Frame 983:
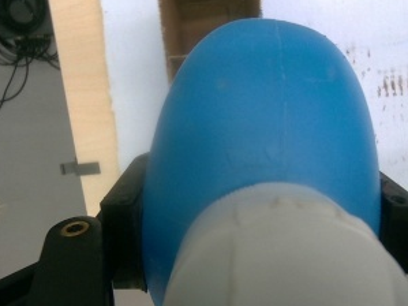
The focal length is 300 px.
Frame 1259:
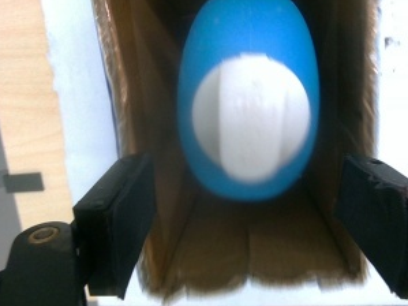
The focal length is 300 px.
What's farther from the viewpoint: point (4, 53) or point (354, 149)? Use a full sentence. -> When point (4, 53) and point (354, 149) are compared by camera distance, the farther is point (4, 53).
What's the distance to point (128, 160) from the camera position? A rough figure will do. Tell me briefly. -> From the lens, point (128, 160) is about 94 mm away.
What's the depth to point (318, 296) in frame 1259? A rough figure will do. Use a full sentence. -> The range from the camera to point (318, 296) in frame 1259 is 304 mm.
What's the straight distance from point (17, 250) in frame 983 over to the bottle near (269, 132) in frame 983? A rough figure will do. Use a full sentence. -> The 3D distance between point (17, 250) in frame 983 and the bottle near (269, 132) in frame 983 comes to 1599 mm.
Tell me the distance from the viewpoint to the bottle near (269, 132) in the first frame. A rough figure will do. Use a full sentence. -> Looking through the camera, the bottle near (269, 132) in the first frame is about 68 mm away.
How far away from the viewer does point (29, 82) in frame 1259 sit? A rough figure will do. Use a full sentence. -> Point (29, 82) in frame 1259 has a depth from the camera of 317 mm.
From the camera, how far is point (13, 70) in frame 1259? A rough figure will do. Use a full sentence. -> The estimated depth of point (13, 70) in frame 1259 from the camera is 317 mm.
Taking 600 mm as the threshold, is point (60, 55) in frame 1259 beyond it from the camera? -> No.
